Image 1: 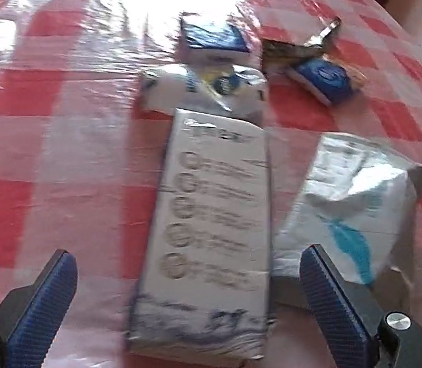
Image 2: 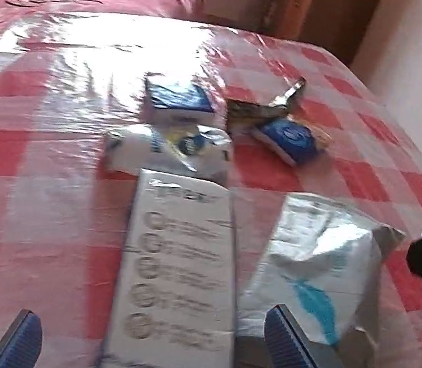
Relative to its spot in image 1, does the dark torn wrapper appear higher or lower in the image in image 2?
Lower
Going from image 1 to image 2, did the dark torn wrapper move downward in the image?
Yes
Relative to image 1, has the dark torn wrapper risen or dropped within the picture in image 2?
Dropped
